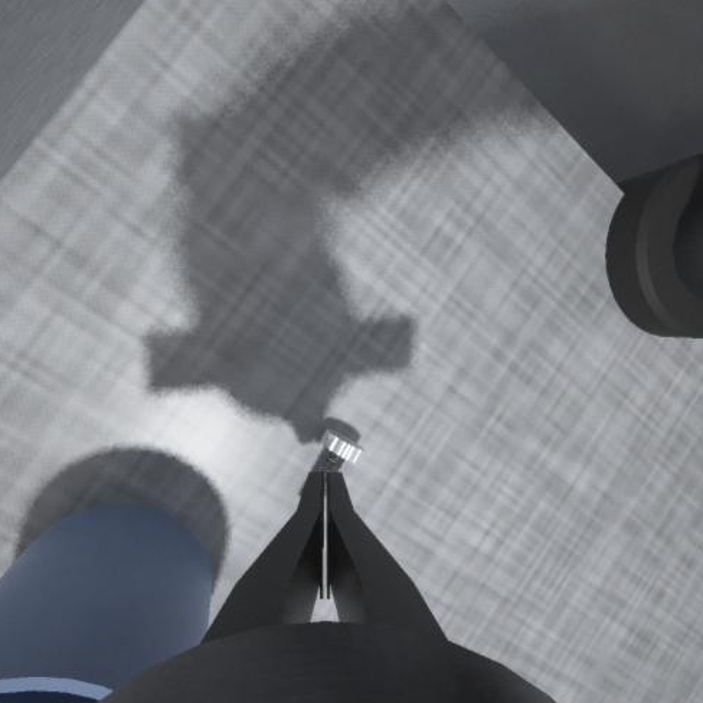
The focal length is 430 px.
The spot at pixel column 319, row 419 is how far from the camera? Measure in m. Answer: ~0.187 m
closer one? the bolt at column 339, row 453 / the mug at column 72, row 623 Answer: the mug
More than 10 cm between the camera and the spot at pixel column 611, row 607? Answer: yes
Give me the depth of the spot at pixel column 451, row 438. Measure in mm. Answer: ~206 mm
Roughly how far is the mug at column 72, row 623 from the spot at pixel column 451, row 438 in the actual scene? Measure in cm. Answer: ~15.8 cm
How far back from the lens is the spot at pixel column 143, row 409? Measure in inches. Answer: ~6.6 in
